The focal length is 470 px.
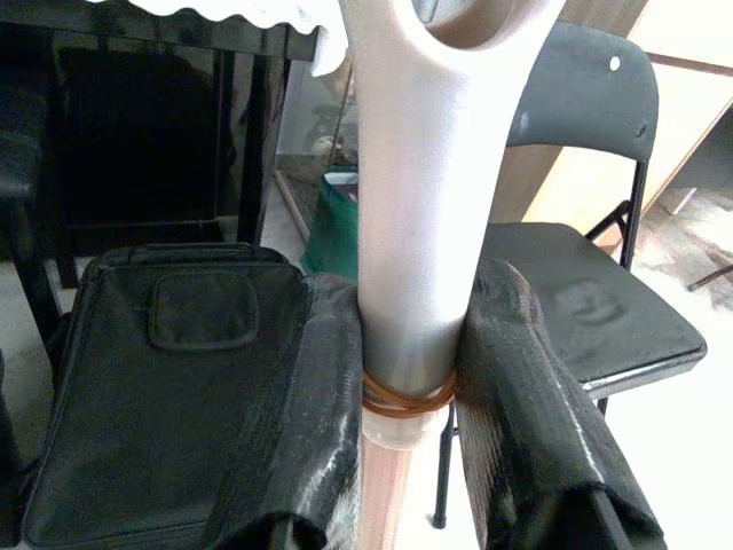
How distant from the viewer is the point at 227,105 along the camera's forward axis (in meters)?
0.97

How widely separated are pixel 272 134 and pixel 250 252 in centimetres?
23.3

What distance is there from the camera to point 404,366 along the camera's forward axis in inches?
3.41

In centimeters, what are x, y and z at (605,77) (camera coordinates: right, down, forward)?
(39.0, -32.8, 76.0)

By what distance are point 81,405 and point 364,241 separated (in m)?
0.69

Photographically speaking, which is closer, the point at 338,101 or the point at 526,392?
the point at 526,392

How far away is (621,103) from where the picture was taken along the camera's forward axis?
0.79 m

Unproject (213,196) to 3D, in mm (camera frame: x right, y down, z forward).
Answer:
(-373, -189, 1109)

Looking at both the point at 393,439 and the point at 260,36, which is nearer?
the point at 393,439

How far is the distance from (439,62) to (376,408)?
6.4cm

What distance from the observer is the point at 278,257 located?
36.50 inches

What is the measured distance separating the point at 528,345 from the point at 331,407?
1.27 inches

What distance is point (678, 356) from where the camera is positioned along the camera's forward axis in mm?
737

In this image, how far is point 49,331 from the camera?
0.73 metres

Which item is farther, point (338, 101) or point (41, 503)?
point (338, 101)

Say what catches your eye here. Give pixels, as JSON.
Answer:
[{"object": "brown rubber band", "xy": [403, 401]}]

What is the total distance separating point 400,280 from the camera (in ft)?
0.25

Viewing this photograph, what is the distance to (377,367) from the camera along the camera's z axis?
0.293ft
